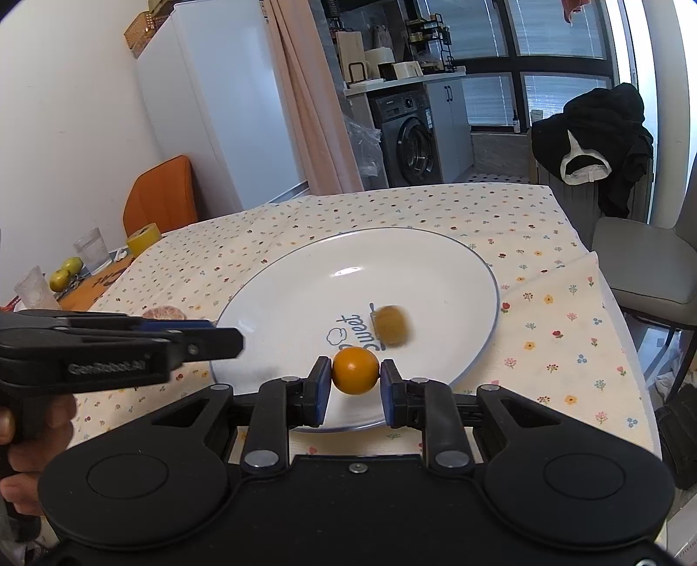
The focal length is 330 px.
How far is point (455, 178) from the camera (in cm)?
229.2
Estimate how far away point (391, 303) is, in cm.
26.0
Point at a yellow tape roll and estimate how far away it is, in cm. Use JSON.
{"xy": [146, 236], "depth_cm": 56.1}
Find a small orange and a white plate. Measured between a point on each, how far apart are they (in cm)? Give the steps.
Small orange: at (356, 366), depth ≈ 13.5 cm
White plate: at (306, 307), depth ≈ 27.8 cm
Difference across the image ≈ 4.8 cm
Depth difference = 27.8 − 13.5 = 14.3 cm
Straight-line distance = √(difference across the image² + depth difference²) = √(4.8² + 14.3²) = 15.1 cm
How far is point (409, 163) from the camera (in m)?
1.770
